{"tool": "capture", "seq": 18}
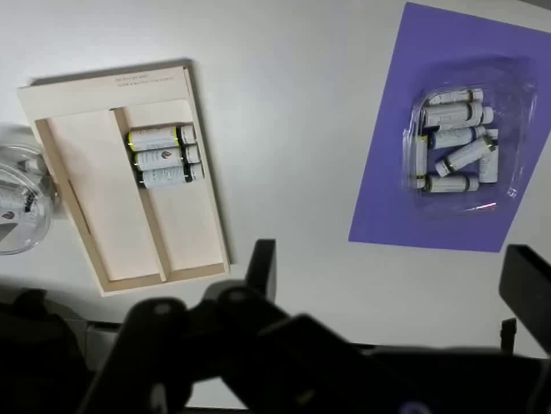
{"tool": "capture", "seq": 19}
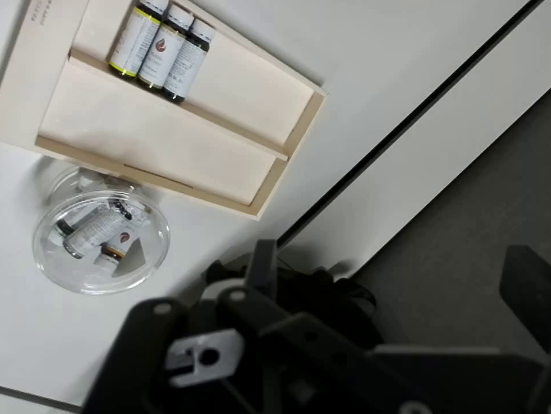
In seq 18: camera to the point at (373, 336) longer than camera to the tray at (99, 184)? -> yes
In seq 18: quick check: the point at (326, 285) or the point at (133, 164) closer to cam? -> the point at (133, 164)
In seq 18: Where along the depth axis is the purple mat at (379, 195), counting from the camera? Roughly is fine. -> approximately 59 cm
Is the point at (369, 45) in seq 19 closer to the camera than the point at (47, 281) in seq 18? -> yes
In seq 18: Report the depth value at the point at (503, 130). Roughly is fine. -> approximately 55 cm
